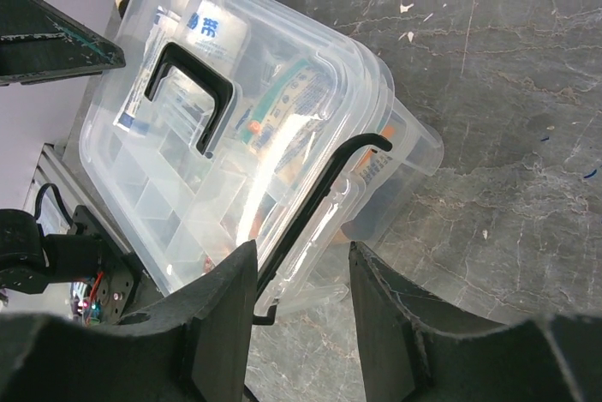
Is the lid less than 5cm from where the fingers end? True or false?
false
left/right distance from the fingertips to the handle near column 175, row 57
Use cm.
left 7.7cm
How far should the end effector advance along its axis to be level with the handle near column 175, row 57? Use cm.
roughly 12.7cm
